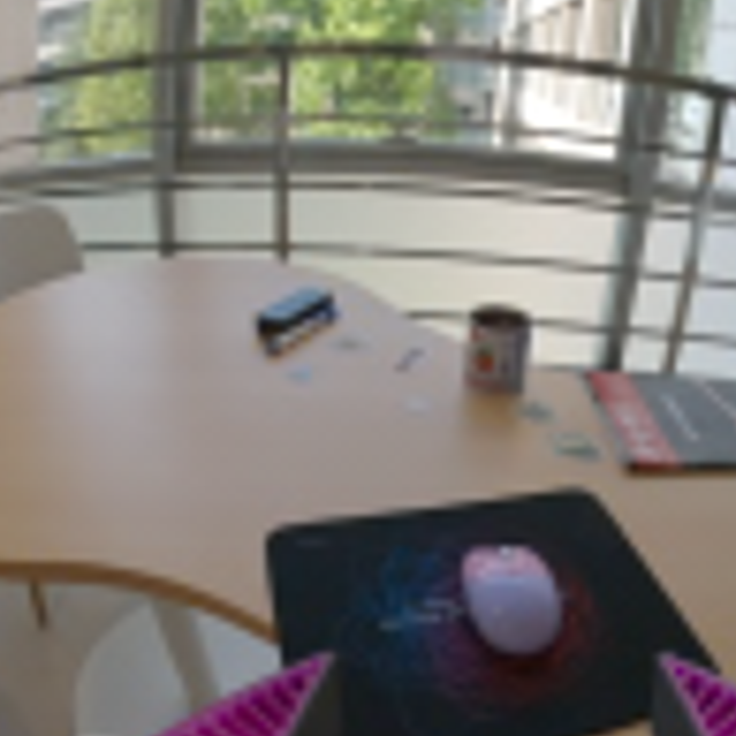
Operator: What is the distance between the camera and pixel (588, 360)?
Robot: 7.3 ft
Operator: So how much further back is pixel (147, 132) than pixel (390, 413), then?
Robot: 4.4 ft
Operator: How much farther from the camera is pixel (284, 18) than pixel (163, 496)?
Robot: 4.1 ft
